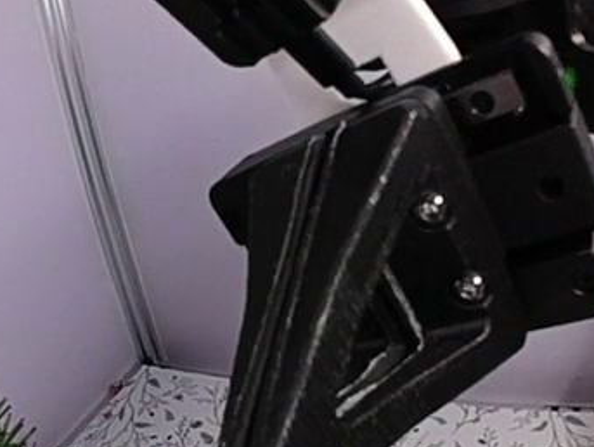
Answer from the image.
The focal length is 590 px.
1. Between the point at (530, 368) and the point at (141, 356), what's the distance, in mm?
621 millimeters.
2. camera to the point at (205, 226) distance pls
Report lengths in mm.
830 millimeters.
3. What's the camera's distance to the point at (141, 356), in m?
0.958 meters.
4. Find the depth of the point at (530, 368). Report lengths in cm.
74.9 centimeters.
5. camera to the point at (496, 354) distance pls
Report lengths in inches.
5.1 inches.
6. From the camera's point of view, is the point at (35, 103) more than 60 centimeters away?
Yep.
